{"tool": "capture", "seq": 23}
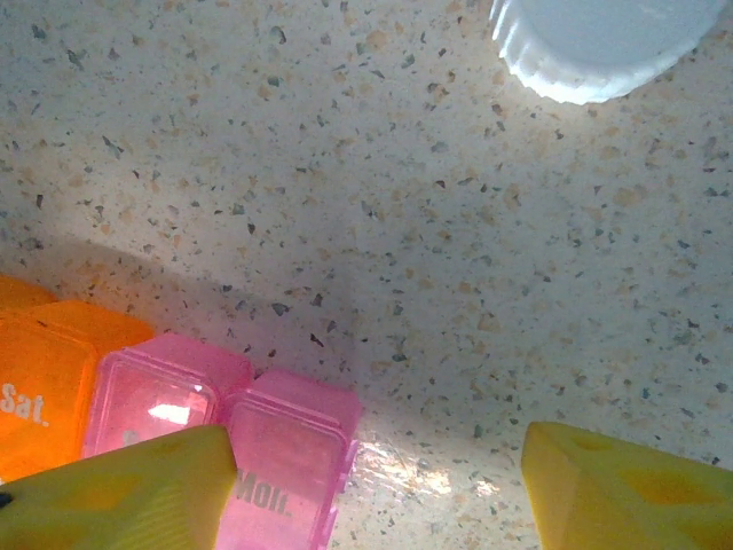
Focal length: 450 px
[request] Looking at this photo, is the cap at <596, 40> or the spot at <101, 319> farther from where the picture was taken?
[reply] the spot at <101, 319>
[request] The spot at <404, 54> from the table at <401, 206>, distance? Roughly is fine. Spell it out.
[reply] three centimetres
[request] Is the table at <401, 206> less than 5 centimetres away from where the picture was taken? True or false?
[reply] false
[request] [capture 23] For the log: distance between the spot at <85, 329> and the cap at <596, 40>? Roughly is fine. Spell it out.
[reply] twelve centimetres
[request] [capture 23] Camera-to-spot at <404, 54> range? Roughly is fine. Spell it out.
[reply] ten centimetres
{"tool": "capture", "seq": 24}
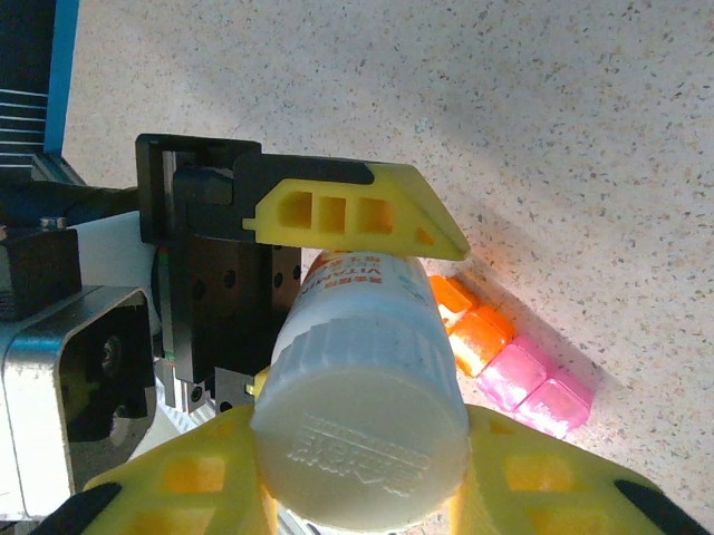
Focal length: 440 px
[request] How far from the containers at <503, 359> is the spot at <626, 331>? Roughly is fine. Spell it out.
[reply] seven centimetres
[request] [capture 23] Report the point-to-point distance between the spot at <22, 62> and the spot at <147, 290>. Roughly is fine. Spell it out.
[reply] seven centimetres
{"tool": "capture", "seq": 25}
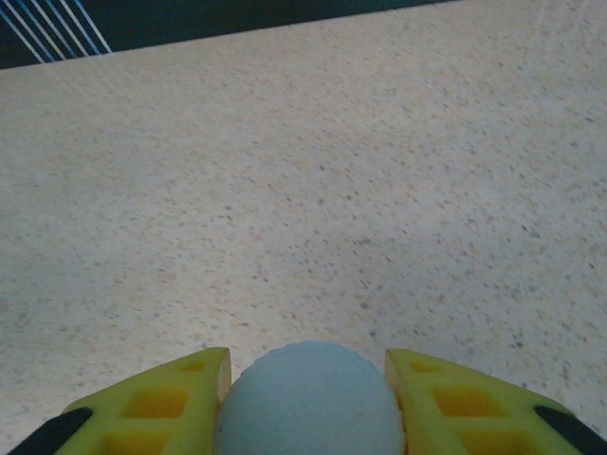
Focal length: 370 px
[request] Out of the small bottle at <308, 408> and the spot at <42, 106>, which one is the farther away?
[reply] the spot at <42, 106>
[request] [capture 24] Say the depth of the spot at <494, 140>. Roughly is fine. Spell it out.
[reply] twenty-six centimetres
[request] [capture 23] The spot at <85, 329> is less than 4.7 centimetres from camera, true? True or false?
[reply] false
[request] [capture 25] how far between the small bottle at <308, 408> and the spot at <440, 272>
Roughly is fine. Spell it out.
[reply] seventeen centimetres
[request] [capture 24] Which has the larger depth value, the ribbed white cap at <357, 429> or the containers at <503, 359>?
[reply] the containers
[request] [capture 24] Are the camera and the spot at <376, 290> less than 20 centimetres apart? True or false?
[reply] true
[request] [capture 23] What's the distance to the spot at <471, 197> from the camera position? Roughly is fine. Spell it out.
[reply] ten centimetres
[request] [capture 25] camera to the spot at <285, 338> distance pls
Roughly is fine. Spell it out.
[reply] twenty-two centimetres
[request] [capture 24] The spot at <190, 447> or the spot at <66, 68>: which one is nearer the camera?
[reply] the spot at <190, 447>
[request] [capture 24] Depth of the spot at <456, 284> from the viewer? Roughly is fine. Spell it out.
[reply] twenty-eight centimetres
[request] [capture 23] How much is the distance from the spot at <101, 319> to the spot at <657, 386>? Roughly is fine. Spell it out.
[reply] thirteen centimetres
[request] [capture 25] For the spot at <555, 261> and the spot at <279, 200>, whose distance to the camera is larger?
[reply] the spot at <279, 200>
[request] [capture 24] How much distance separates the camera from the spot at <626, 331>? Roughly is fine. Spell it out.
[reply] twenty-four centimetres
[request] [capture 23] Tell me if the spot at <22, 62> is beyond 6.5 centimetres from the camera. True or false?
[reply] true
